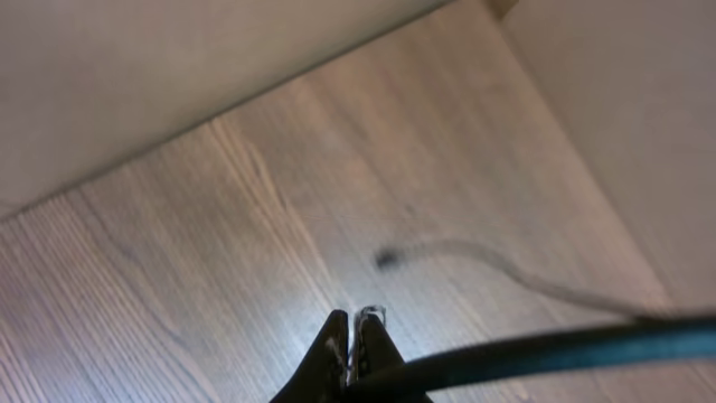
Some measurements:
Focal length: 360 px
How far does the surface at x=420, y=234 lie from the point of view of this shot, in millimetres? Approximately 437 mm
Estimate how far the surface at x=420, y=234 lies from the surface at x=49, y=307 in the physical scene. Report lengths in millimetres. Approximately 388 mm
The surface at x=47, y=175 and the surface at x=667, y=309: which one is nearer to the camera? The surface at x=47, y=175
